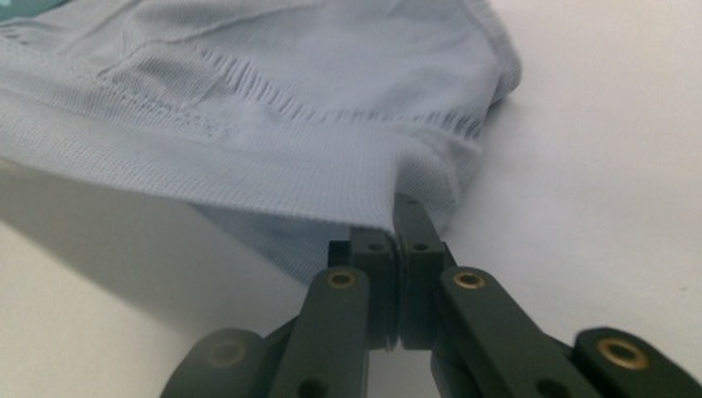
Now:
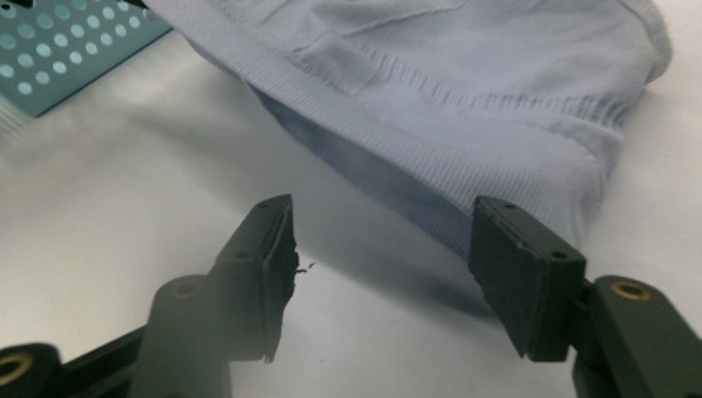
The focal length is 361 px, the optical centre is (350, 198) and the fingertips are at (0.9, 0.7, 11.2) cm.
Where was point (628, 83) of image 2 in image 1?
[475, 97]
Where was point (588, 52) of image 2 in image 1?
[440, 64]
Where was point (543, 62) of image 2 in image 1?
[399, 72]
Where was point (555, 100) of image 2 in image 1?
[404, 117]
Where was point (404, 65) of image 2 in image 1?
[255, 73]
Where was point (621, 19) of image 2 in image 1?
[468, 30]
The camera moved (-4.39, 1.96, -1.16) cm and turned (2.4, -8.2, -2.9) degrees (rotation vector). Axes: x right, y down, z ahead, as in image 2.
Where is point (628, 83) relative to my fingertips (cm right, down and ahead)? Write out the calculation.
Same point in image 1: (475, 97)
Lens distortion: small
Without the rotation = (475, 97) rotated by (-2.4, 8.2, 2.9) degrees = (540, 115)
Shift in x = 540 - 628 = -88 px
Pixels from centre = 540 - 350 = 190 px
Depth = (focal length * move right - pixels from centre * move ahead) / shift = (361 * (-4.39) - 190 * (-1.16)) / (-88) = (-1584.79 - (-220.4)) / (-88) = -1364.39 / (-88) = 15.5 cm
Right of the camera ≈ 12.1 cm
Down from the camera ≈ -5.0 cm
From the fingertips = (right, down, depth) - fingertips = (12.1, -5.0, 15.5) - (0.9, 0.7, 11.2) = (11.2, -5.7, 4.3) cm
Is that point where the fingertips would close? no
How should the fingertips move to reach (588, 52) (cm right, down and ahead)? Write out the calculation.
Same point in image 1: (440, 64)
Lens distortion: small
Without the rotation = (440, 64) rotated by (-2.4, 8.2, 2.9) degrees = (502, 81)
Shift in x = 502 - 588 = -86 px
Pixels from centre = 502 - 350 = 152 px
Depth = (focal length * move right - pixels from centre * move ahead) / shift = (361 * (-4.39) - 152 * (-1.16)) / (-86) = (-1584.79 - (-176.32)) / (-86) = -1408.47 / (-86) = 16.4 cm
Right of the camera ≈ 11.0 cm
Down from the camera ≈ -6.7 cm
From the fingertips = (right, down, depth) - fingertips = (11.0, -6.7, 16.4) - (0.9, 0.7, 11.2) = (10.1, -7.4, 5.2) cm
Is that point where the fingertips would close? no
